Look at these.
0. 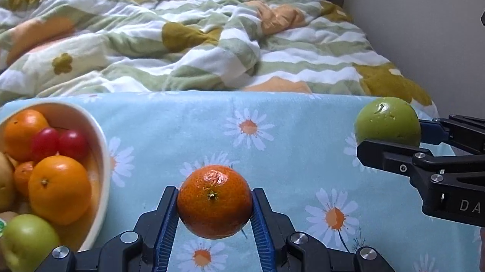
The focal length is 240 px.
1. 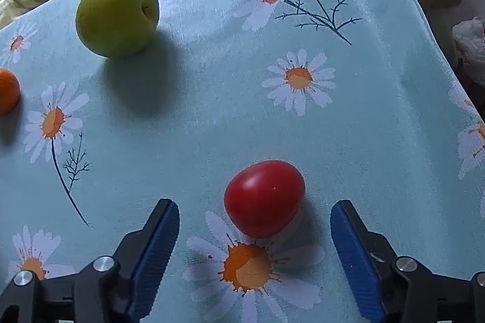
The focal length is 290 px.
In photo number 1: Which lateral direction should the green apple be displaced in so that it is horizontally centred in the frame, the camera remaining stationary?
right
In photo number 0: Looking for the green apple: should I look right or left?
left
